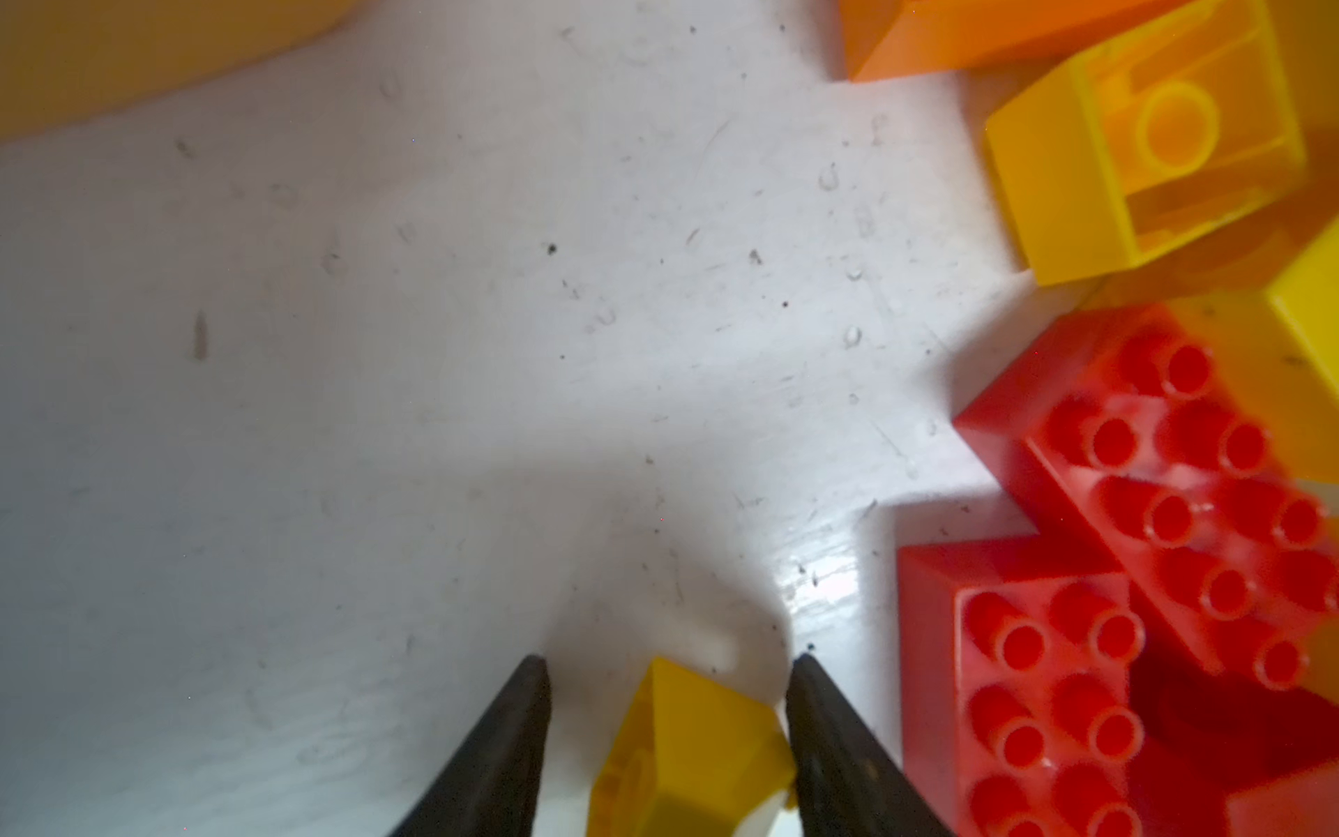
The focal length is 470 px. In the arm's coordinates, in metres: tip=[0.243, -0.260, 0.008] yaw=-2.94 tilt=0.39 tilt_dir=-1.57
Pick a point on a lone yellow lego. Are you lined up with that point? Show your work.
Lone yellow lego: at (695, 739)
Where the gripper would land: (666, 675)
Offset right in the image ≈ 0.003 m
Offset up in the image ≈ -0.004 m
Image right, in the arm's axes = (cos(yaw), sin(yaw)) = (cos(-2.94), sin(-2.94)) = (-0.980, -0.200)
Image up, in the arm's axes = (-sin(yaw), cos(yaw)) = (0.200, -0.980)
Move = offset right × image right + offset up × image up = 0.003 × (-0.980, -0.200) + (-0.004) × (0.200, -0.980) = (-0.004, 0.003) m
Goal = tip + move = (0.243, -0.260) + (-0.004, 0.003) = (0.239, -0.257) m
Distance to move = √((-0.004)² + 0.003²) = 0.005 m
Lined up (within 0.02 m)? 0.005 < 0.02, so yes
